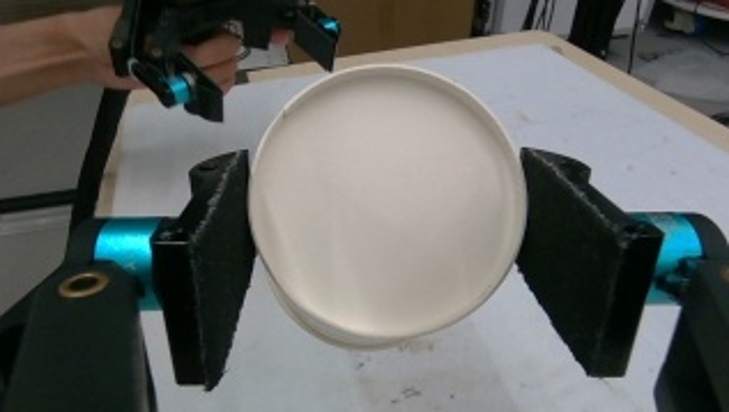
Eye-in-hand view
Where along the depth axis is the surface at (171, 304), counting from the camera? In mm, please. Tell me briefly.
The distance from the camera to the surface at (171, 304) is 74mm.
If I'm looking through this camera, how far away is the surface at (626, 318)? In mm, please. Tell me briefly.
In camera coordinates, the surface at (626, 318) has a depth of 80mm.
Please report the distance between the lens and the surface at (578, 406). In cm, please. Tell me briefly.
From the viewpoint of this photo, the surface at (578, 406) is 24.9cm away.
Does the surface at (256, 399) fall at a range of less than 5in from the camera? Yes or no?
no
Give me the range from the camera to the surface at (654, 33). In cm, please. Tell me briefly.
The distance from the camera to the surface at (654, 33) is 252.0cm.
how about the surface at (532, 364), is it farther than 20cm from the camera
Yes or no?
yes
